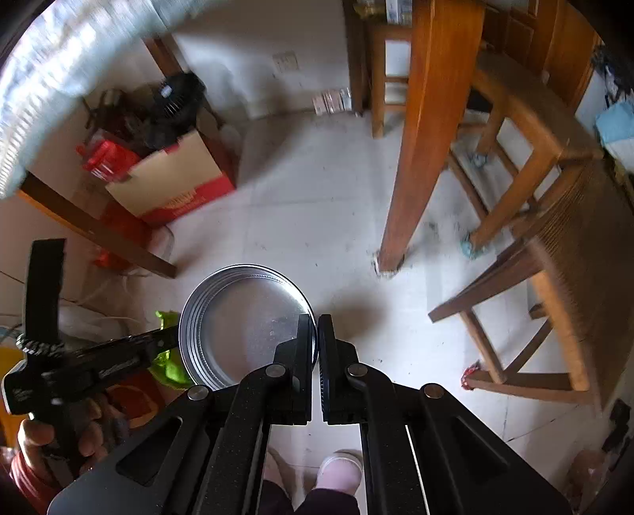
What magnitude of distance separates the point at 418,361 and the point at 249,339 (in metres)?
0.54

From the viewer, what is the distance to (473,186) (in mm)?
488

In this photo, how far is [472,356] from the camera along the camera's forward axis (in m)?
0.50

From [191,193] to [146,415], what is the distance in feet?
2.27

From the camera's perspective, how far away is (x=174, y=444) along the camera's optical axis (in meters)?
0.04

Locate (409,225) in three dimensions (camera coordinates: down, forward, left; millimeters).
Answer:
(-60, 371, -161)

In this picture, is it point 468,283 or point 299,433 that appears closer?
point 299,433

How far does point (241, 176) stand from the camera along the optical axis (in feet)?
2.67

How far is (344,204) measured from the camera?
2.308 feet

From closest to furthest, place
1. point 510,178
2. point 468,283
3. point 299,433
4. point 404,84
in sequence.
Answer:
point 299,433
point 468,283
point 510,178
point 404,84

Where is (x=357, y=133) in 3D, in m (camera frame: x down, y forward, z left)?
(-0.476, 0.803, -0.175)

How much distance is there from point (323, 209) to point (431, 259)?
1.112 feet

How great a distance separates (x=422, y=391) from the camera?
0.07 m

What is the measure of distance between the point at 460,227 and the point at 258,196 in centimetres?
63.9

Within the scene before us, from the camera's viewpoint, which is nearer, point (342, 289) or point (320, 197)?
point (342, 289)

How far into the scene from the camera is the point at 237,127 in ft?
3.05

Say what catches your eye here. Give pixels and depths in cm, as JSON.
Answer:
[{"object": "table leg", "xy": [416, 158], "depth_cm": 23.0}, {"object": "round silver metal lid", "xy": [237, 324], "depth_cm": 13.0}, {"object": "pale tiled floor", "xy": [317, 197], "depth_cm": 72.7}]

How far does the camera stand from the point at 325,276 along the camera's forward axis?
2.096 ft
